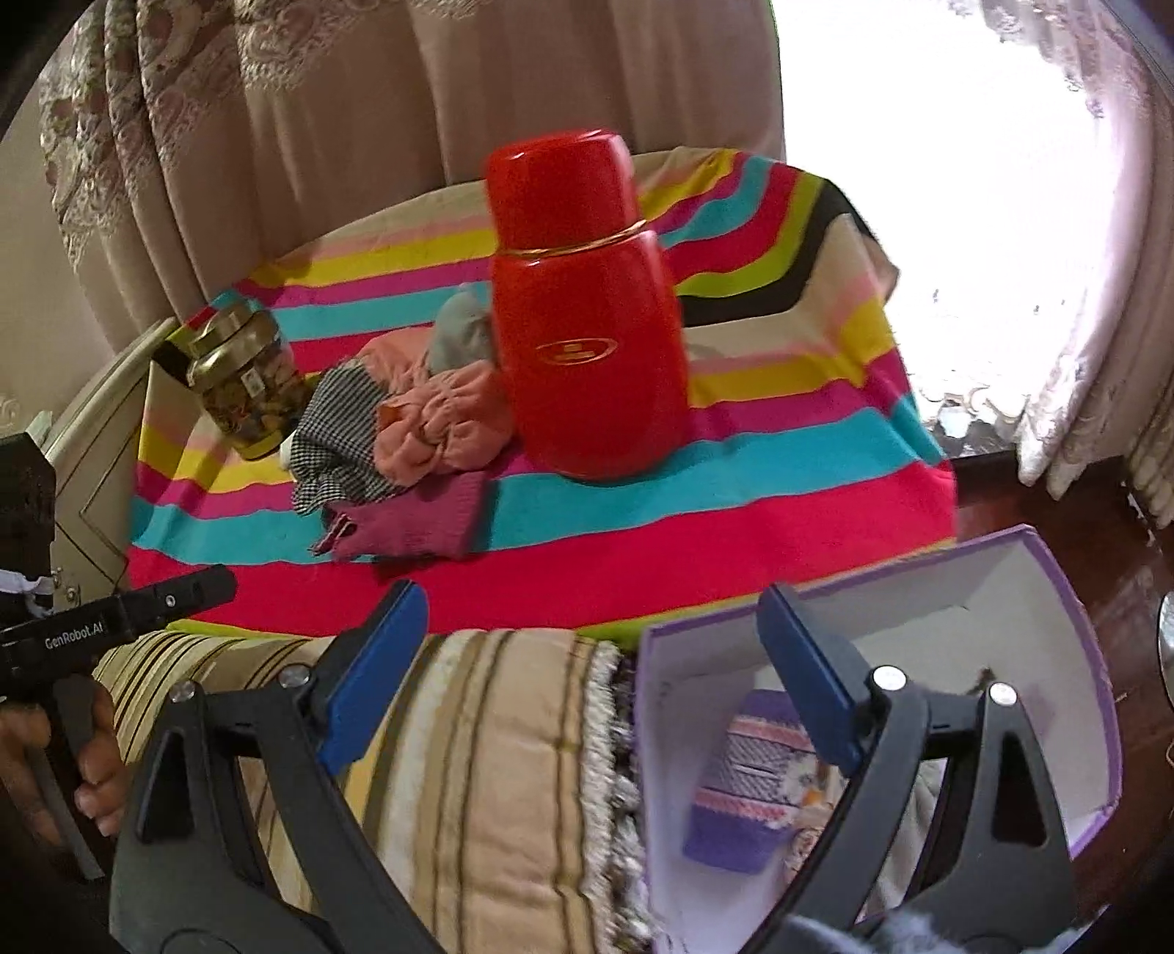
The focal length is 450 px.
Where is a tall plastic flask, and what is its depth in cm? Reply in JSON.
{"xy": [587, 323], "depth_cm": 24.4}
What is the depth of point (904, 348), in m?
0.773
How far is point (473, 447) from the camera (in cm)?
32.9
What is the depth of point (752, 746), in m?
0.225
